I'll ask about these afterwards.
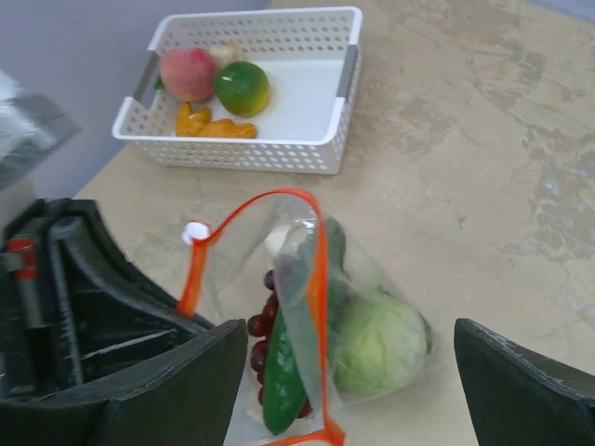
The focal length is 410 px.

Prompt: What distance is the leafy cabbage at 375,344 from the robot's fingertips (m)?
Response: 0.199

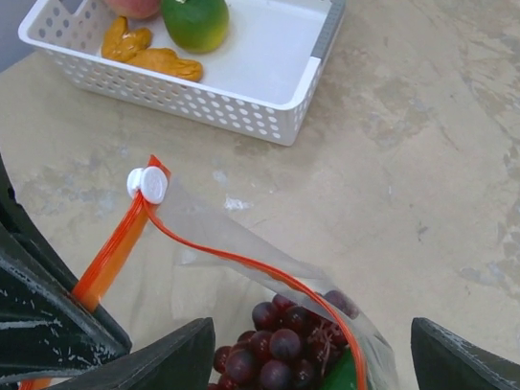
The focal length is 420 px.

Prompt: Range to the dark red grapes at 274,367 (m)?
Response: 0.264

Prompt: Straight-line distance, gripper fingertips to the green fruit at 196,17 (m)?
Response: 0.417

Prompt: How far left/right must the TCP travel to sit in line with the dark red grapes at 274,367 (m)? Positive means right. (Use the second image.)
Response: -0.024

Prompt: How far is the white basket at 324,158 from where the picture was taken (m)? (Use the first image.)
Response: 0.477

